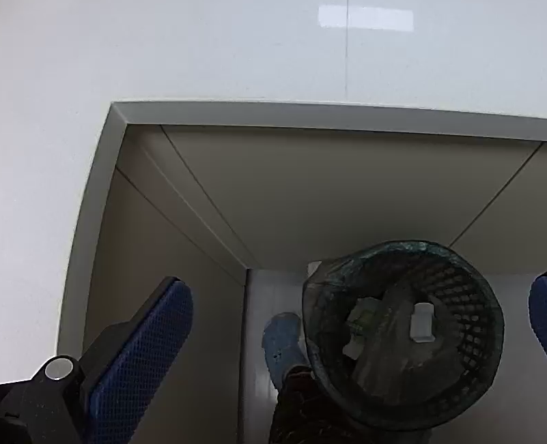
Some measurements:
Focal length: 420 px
Operator: Out of pixel (155, 253) and pixel (65, 190), which is closer in?
Robot: pixel (65, 190)
Operator: Estimate the camera's range to pixel (405, 418). Give it in centimetres. No need to be exact. Digits only.
Robot: 56
Operator: Estimate the camera's range to pixel (338, 380). Give it in centimetres. No need to be exact. Digits only.
Robot: 66
Operator: How far back from the lens is pixel (130, 284), in centimetres? No need to be exact. Digits only.
Robot: 43
Operator: So which is further, pixel (515, 54) or pixel (449, 204)?
Robot: pixel (449, 204)
